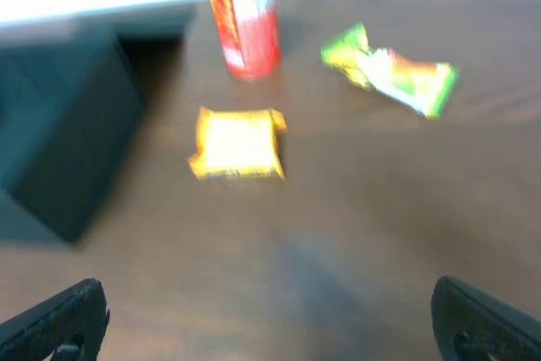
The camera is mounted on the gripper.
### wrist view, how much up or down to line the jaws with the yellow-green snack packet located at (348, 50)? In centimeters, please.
Up: 5.0 cm.

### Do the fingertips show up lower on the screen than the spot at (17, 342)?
No.

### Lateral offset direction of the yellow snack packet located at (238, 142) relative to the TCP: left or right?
Left.

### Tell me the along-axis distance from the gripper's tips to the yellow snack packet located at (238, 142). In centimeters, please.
~20.2 cm.

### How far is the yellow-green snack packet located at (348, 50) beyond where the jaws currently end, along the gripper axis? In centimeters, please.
~28.4 cm.

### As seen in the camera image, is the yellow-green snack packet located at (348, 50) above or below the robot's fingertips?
Above.

